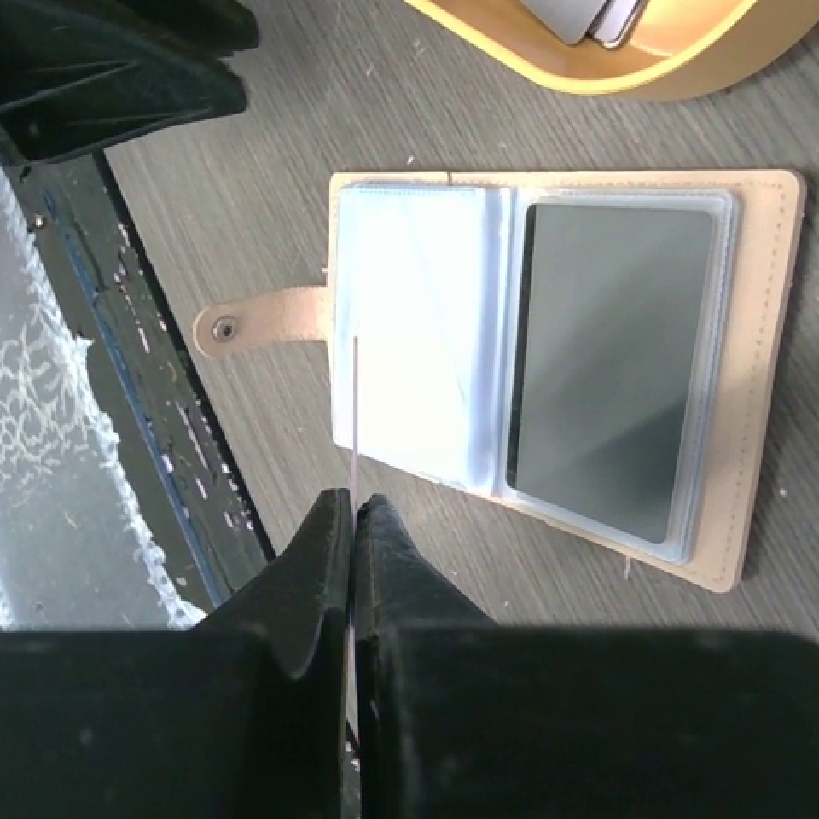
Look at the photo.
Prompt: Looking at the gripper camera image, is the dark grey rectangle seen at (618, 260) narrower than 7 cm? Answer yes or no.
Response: yes

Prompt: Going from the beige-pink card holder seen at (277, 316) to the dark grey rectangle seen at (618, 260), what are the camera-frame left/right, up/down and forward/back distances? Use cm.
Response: right: 9.9 cm, up: 0.2 cm and back: 9.4 cm

